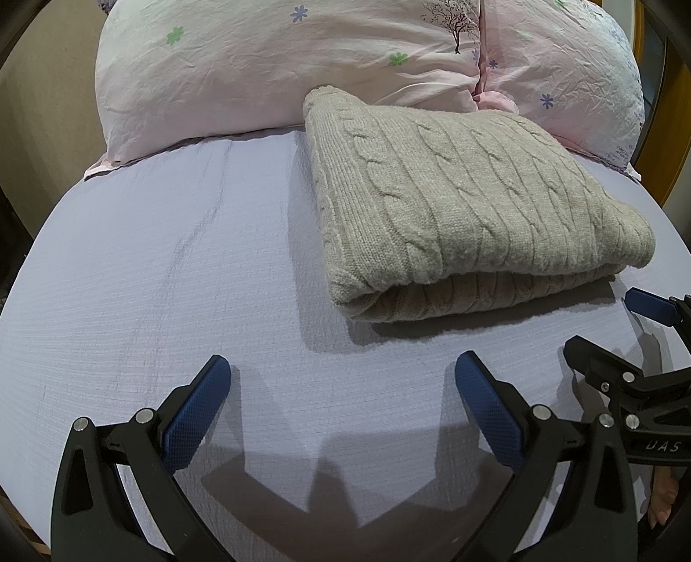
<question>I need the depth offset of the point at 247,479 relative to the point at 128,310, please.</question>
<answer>Approx. -0.047 metres</answer>
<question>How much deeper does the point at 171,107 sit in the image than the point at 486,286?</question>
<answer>Approx. 0.101 metres</answer>
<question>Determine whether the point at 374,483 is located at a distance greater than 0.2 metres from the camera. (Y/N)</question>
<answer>N</answer>
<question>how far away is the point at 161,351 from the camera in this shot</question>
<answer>Approx. 0.120 metres</answer>
